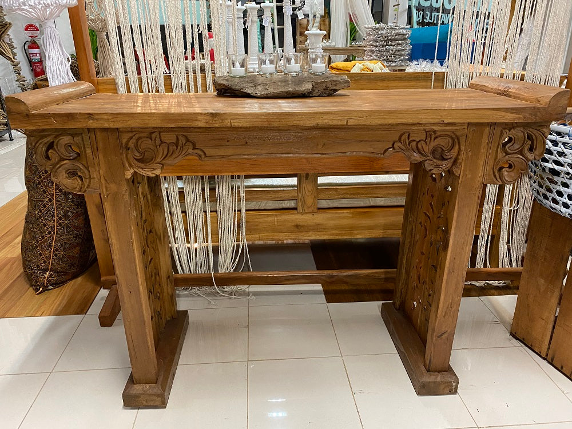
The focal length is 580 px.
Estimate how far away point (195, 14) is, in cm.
180.0
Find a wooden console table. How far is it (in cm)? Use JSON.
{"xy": [290, 146], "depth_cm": 141.1}
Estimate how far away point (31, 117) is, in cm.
131.4
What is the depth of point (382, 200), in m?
2.166
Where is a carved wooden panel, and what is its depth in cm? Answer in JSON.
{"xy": [291, 144], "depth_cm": 140.9}
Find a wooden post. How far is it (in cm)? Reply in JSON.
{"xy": [140, 273], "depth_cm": 152.7}
